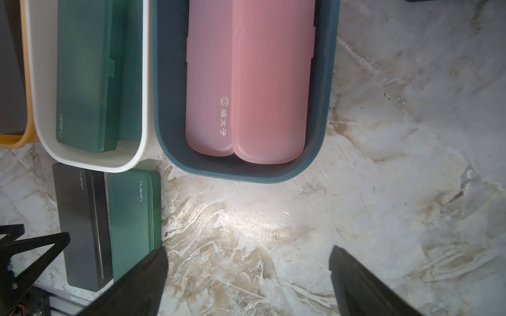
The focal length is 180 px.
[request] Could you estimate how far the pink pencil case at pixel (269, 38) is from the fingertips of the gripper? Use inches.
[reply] 6.4 inches
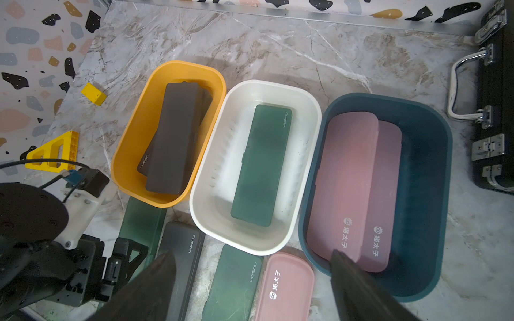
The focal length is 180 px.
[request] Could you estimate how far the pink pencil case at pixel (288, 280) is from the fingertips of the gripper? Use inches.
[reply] 8.8 inches
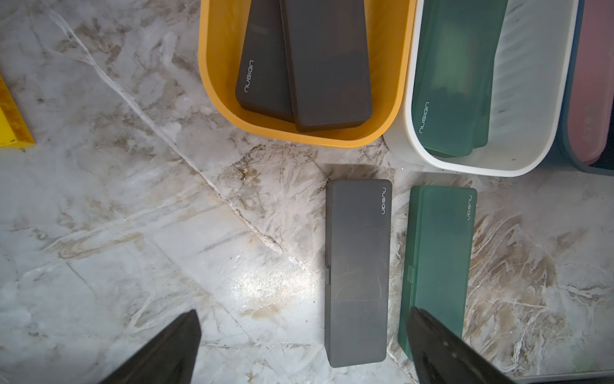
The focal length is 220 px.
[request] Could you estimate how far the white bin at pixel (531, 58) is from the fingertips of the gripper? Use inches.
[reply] 13.1 inches
